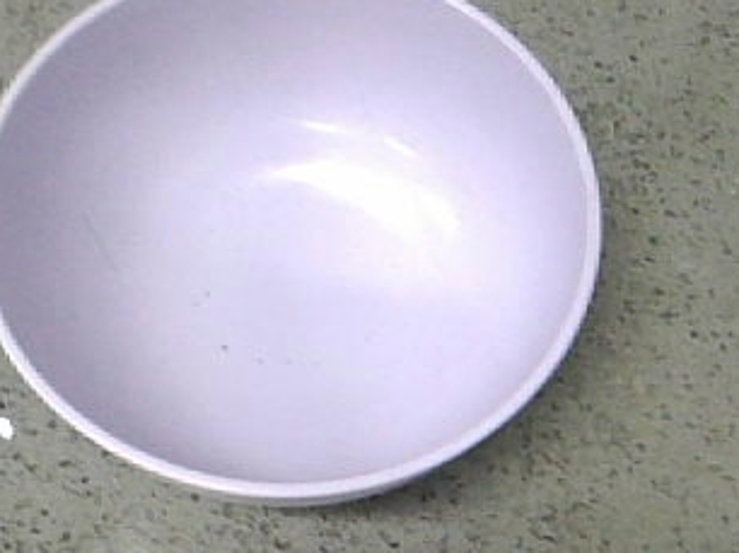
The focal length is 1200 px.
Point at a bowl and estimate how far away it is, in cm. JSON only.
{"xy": [286, 199], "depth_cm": 30.4}
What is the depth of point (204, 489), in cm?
22.9
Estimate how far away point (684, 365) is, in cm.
30.8
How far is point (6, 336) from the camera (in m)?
0.238
